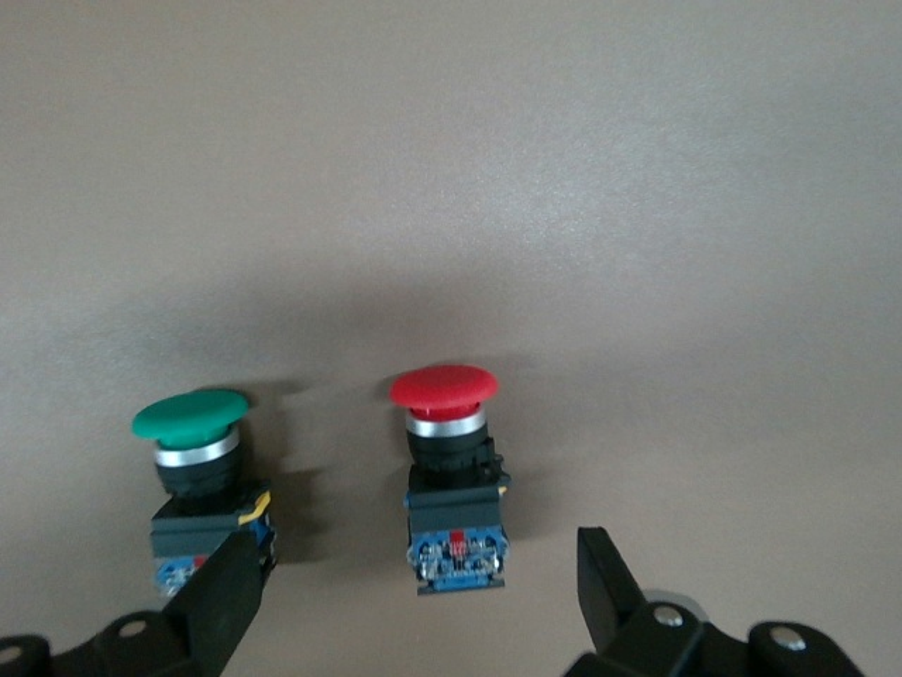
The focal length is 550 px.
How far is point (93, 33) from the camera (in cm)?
19.8
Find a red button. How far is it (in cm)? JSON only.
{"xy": [446, 391], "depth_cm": 19.4}
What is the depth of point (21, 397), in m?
0.220
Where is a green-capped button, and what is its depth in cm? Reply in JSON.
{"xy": [195, 419], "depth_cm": 19.3}
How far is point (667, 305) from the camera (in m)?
0.213
